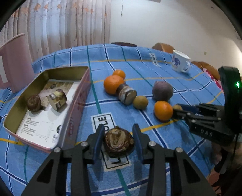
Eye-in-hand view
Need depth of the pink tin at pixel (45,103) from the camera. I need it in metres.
Around 0.162 m

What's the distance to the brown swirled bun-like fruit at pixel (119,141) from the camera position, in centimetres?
Around 9.9 cm

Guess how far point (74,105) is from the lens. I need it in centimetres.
Around 12.3 cm

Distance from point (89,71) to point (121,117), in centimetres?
Around 12.7 cm

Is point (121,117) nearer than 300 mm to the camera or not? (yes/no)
Yes

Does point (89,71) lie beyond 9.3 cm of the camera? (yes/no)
Yes

